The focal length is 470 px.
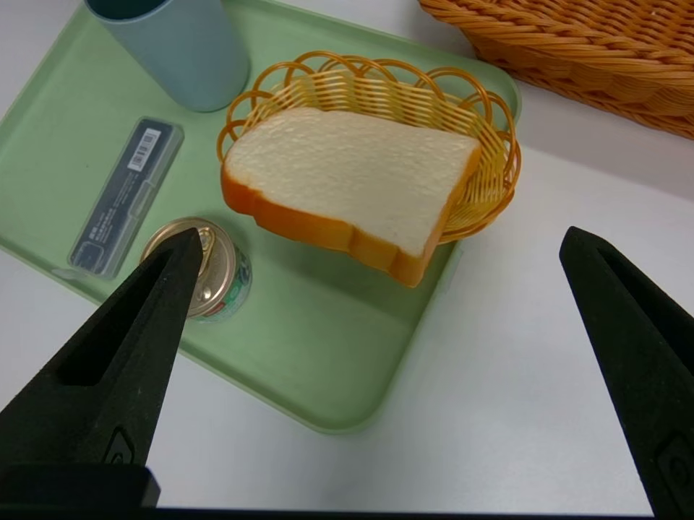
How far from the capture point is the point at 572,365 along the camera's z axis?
0.275 metres

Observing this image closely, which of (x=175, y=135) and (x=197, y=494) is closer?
(x=197, y=494)

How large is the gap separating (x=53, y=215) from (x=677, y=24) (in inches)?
18.44

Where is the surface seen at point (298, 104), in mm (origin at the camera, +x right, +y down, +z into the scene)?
(-33, -105, 315)

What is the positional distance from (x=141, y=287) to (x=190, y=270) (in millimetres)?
17

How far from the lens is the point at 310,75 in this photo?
30.1cm

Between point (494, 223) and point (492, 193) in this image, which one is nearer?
point (492, 193)

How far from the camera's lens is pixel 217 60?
1.051 ft

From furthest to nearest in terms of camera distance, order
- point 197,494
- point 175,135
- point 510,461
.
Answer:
point 175,135 > point 197,494 > point 510,461

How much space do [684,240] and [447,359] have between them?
0.160 metres

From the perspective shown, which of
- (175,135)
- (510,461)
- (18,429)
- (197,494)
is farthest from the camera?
(175,135)

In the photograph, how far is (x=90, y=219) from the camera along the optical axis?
33.8cm

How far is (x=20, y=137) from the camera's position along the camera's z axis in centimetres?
38.9

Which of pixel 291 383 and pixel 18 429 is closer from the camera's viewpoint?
pixel 18 429

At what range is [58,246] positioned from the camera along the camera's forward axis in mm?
353

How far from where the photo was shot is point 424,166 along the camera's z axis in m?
0.259

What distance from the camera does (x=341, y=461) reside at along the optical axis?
0.917ft

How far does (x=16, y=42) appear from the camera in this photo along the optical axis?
424mm

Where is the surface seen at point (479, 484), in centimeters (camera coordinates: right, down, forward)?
(7.5, 12.7, 26.4)

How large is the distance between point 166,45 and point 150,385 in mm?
263

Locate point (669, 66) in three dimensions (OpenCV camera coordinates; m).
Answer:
(0.153, -0.092, 0.224)

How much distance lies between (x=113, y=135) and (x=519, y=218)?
316 mm

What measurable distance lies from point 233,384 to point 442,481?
140 mm
